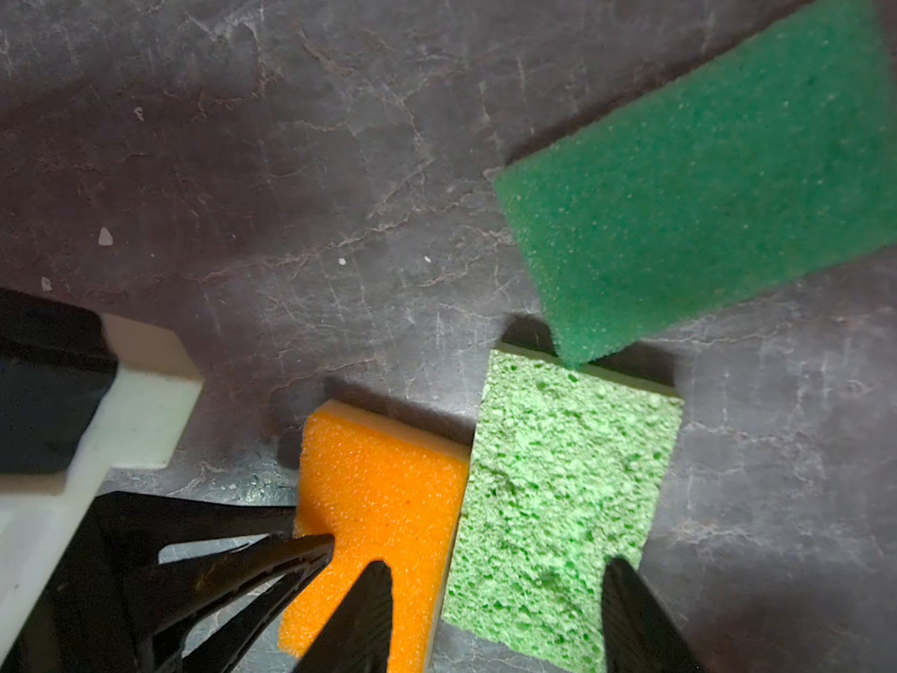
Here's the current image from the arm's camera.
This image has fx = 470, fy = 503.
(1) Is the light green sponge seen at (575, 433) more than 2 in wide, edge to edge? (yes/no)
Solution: Yes
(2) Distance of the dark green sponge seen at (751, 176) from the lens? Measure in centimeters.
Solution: The dark green sponge seen at (751, 176) sits about 14.2 cm away.
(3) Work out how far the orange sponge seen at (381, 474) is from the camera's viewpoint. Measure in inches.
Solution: It's 7.6 in away.
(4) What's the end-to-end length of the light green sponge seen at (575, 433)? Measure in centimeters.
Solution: I'd say 11.6 cm.
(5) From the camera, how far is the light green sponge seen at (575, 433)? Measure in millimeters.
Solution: 171 mm, roughly.
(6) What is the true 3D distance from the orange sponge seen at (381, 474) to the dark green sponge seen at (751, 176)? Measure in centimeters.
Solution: Approximately 16.8 cm.
